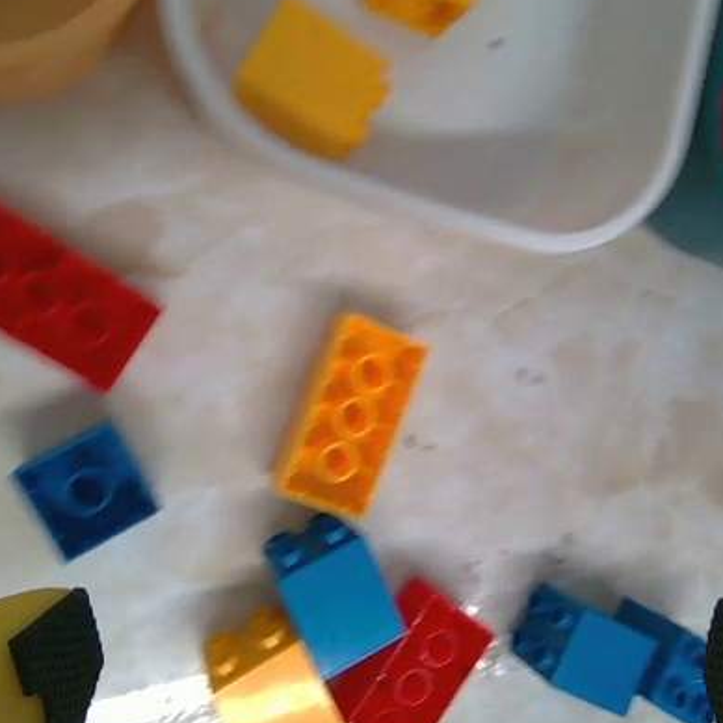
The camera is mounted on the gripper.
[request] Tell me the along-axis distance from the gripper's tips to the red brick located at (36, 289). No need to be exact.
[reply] Approximately 13 cm.
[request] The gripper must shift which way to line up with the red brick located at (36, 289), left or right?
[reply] Confirmed: left.
